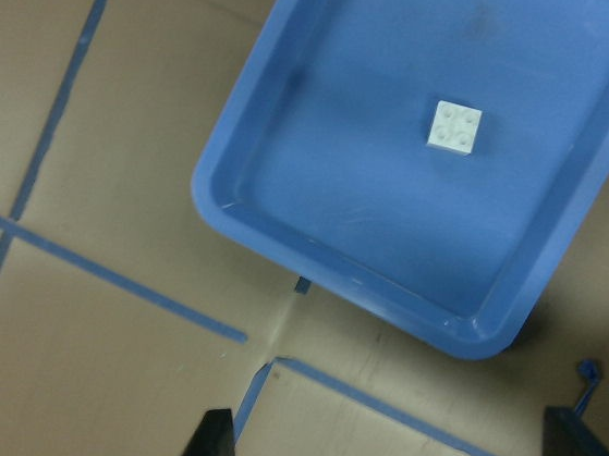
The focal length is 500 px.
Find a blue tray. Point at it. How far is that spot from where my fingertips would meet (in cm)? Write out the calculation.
Where the fingertips would meet: pixel (390, 413), depth: about 16.0 cm
Blue tray: pixel (318, 175), depth: about 41.6 cm
Forward = object depth - fingertip depth = 41.6 - 16.0 = 25.6 cm
Right of the fingertips: about -4.0 cm
Down from the fingertips: about -10.3 cm
Straight-line distance = sqrt(forward^2 + right^2 + down^2) = sqrt(25.6^2 + (-4.0)^2 + (-10.3)^2) = 27.9 cm
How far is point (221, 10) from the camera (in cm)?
41.5
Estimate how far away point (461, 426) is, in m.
0.422
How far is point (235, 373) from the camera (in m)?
0.435
